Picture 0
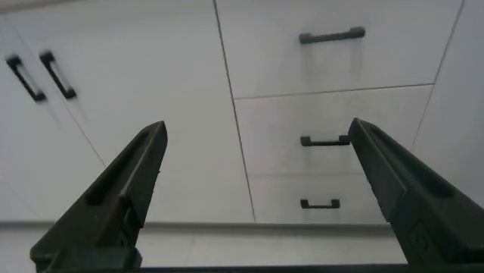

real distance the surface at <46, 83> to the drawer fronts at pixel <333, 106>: 626 mm
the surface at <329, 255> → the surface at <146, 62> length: 761 mm
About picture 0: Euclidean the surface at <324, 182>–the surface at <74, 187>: 738 mm
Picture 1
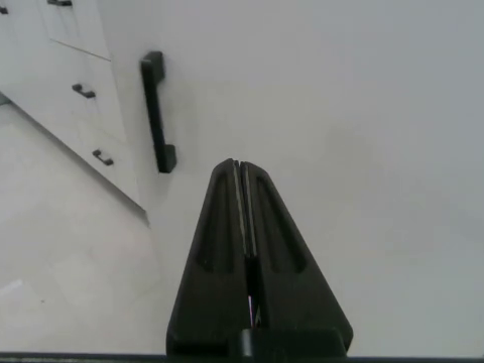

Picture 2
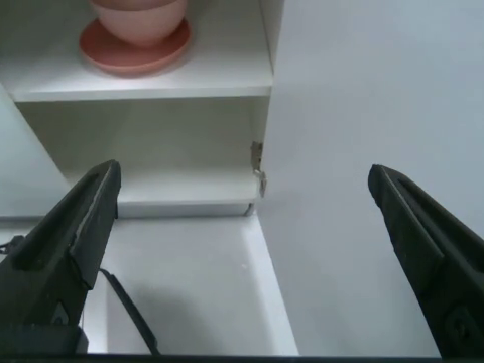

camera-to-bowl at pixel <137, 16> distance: 453 mm
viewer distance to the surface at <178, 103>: 810 mm
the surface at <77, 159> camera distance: 719 mm
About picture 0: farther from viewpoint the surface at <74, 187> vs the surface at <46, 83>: the surface at <74, 187>
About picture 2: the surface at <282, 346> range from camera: 667 mm
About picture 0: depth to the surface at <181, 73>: 501 mm
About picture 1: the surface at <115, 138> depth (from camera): 880 mm
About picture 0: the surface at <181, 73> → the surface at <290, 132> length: 266 mm
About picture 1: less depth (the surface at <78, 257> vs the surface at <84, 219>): the surface at <78, 257>
